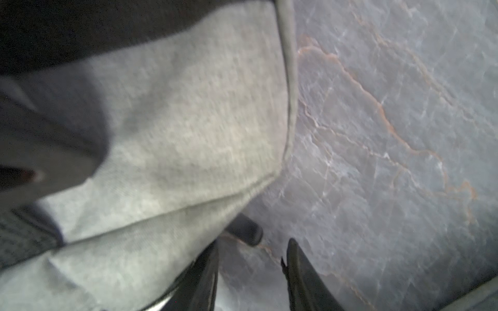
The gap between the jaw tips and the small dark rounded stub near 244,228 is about 0.5 inches.
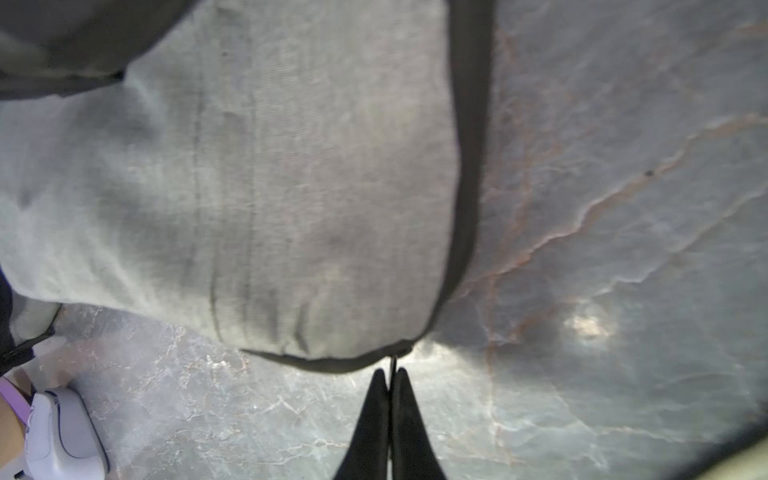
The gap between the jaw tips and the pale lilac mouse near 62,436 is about 14.6 inches.
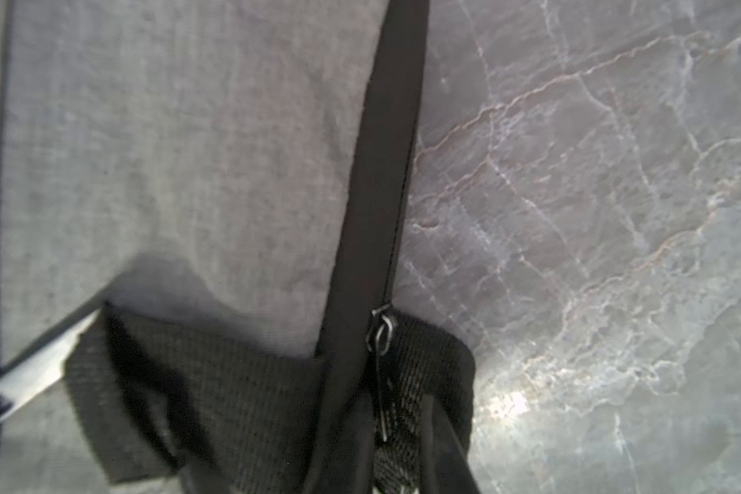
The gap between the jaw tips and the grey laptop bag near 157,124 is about 3.4 inches.
